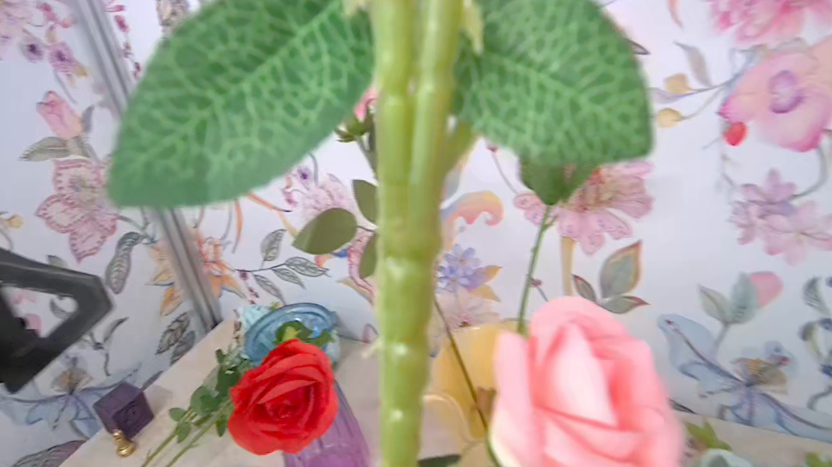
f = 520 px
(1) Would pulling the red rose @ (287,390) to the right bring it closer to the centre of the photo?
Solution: yes
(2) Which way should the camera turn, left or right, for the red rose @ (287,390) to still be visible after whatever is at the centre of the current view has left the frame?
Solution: left
